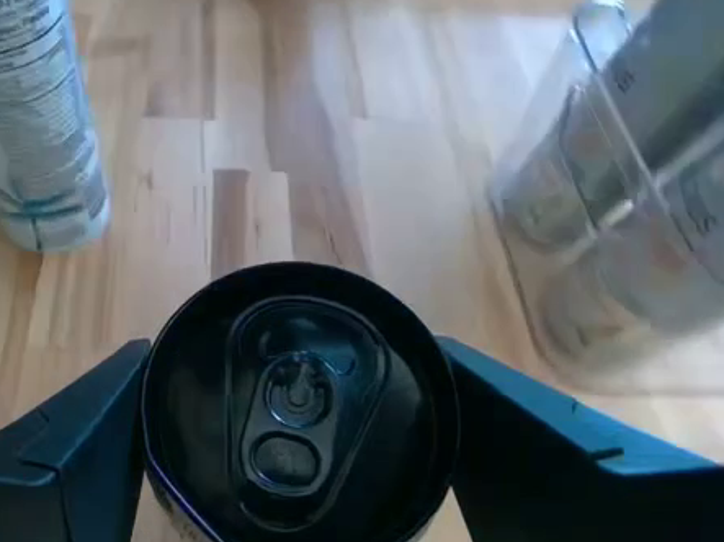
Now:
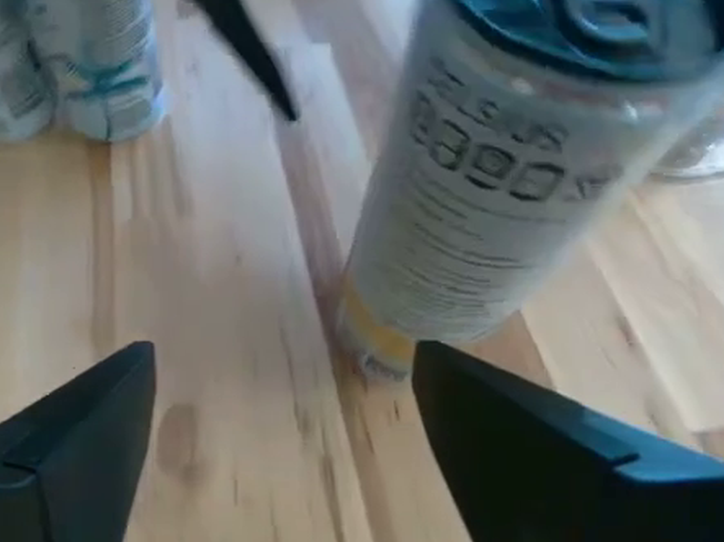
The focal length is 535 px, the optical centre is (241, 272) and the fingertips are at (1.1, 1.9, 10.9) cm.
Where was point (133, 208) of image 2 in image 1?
[49, 329]
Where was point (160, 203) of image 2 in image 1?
[79, 327]
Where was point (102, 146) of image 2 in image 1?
[34, 254]
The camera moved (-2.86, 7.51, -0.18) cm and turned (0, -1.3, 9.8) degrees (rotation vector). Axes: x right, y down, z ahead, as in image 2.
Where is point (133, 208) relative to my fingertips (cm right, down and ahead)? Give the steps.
Same point in image 1: (49, 329)
Lens distortion: small
With the camera's turn undone = (49, 329) rotated by (0, 1.3, -9.8) degrees = (75, 359)
Parallax in y = 359 − 208 = 151 px
Pixels from centre = 359 − 272 = 87 px
Depth = (focal length × move down − pixels from centre × move ahead) / parallax = (535 × 7.51 − 87 × (-0.18)) / 151 = (4017.85 − (-15.66)) / 151 = 4033.51 / 151 = 26.7 cm
Right of the camera = (x − centre x) × depth / focal length = (133 − 241) × 26.7 / 535 = -5.4 cm
Down from the camera = (y − centre y) × depth / focal length = (208 − 272) × 26.7 / 535 = -3.2 cm
From the fingertips = (right, down, depth) − fingertips = (-5.4, -3.2, 26.7) − (1.1, 1.9, 10.9) = (-6.5, -5.1, 15.8) cm
Between the fingers? no
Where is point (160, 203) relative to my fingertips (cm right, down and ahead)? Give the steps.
Same point in image 1: (79, 327)
Lens distortion: small
With the camera's turn undone = (79, 327) rotated by (0, 1.3, -9.8) degrees = (104, 352)
Parallax in y = 352 − 203 = 149 px
Pixels from centre = 352 − 272 = 80 px
Depth = (focal length × move down − pixels from centre × move ahead) / parallax = (535 × 7.51 − 80 × (-0.18)) / 149 = (4017.85 − (-14.4)) / 149 = 4032.25 / 149 = 27.1 cm
Right of the camera = (x − centre x) × depth / focal length = (160 − 241) × 27.1 / 535 = -4.1 cm
Down from the camera = (y − centre y) × depth / focal length = (203 − 272) × 27.1 / 535 = -3.5 cm
From the fingertips = (right, down, depth) − fingertips = (-4.1, -3.5, 27.1) − (1.1, 1.9, 10.9) = (-5.2, -5.4, 16.2) cm
Between the fingers? no
